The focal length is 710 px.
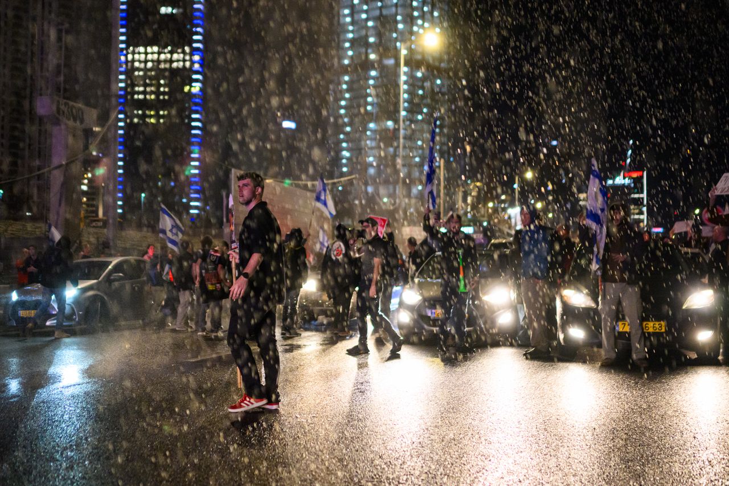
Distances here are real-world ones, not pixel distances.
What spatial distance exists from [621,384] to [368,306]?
11.4ft

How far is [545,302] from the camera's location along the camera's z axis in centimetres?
888

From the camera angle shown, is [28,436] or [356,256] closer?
[28,436]

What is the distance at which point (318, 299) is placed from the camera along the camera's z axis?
14.5 m

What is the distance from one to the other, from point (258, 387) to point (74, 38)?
172ft

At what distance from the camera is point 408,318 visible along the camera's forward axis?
10.3 m

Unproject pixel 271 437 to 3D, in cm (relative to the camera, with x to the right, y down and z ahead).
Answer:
(-64, 134, 486)

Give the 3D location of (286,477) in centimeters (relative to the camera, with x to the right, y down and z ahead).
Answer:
(-43, 130, 392)

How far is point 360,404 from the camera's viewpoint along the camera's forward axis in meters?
6.02

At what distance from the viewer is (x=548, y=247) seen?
8.84 m

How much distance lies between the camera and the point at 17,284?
43.5ft

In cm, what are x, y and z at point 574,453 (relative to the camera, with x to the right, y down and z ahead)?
(133, 132, 445)

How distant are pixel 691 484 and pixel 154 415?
12.7 ft

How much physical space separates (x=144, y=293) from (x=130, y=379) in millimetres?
7267

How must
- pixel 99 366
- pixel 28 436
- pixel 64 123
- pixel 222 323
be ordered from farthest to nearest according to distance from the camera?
1. pixel 64 123
2. pixel 222 323
3. pixel 99 366
4. pixel 28 436

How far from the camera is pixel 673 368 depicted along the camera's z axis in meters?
7.83

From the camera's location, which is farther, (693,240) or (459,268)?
(693,240)

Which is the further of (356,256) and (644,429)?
(356,256)

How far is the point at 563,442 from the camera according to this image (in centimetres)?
473

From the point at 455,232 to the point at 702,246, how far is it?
6267 mm

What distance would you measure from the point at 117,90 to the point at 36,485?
57.2 ft

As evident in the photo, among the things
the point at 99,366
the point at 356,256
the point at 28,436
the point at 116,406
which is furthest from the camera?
the point at 356,256

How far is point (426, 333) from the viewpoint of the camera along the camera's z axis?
33.3 ft
